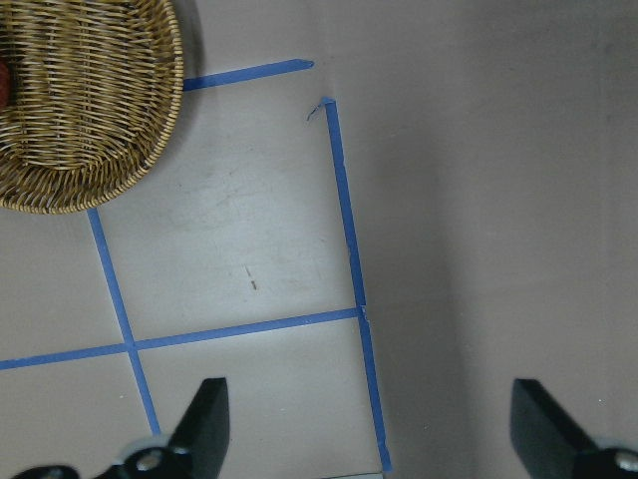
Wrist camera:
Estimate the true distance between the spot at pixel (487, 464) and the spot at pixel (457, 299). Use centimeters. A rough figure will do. 20 cm.
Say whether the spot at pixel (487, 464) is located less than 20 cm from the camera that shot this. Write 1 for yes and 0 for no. 0
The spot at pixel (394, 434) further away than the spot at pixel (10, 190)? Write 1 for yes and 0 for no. 1
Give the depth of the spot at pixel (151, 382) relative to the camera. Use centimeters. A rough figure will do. 49 cm.
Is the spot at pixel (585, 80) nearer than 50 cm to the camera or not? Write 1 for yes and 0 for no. 1
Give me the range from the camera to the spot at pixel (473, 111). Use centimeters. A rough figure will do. 41 cm.
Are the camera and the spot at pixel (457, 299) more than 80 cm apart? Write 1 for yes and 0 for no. 0
